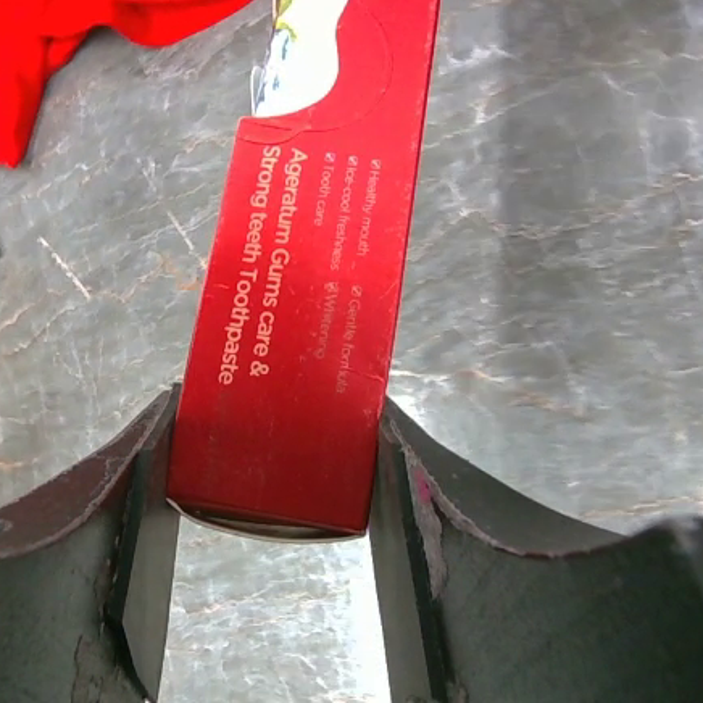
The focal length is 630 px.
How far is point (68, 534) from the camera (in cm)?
7.0
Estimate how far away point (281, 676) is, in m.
0.30
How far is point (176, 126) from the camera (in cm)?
37.8
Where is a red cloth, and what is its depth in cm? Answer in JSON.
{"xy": [76, 2], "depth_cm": 37.9}
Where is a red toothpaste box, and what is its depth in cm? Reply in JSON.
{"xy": [318, 236], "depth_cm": 12.9}
